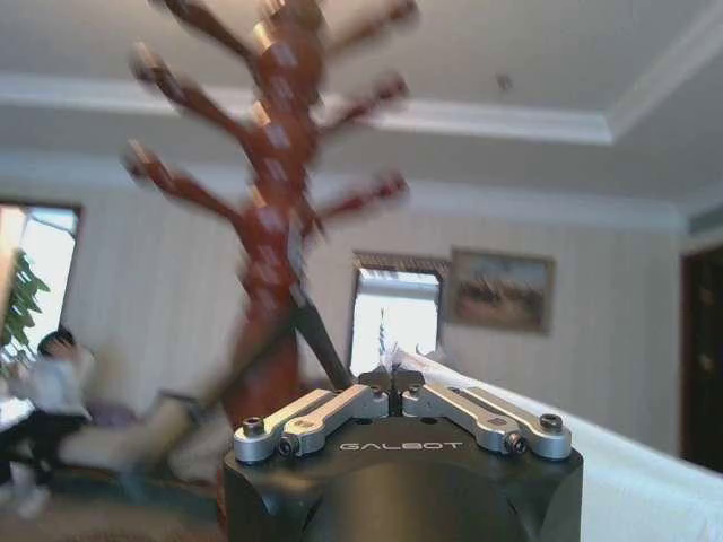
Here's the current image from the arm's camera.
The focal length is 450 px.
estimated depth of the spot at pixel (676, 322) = 3.396 meters
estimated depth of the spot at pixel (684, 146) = 2.592 meters
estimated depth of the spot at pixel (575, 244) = 3.525 meters
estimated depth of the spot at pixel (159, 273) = 3.654 meters
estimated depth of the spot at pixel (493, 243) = 3.559 meters
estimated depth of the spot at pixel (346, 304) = 3.543 meters
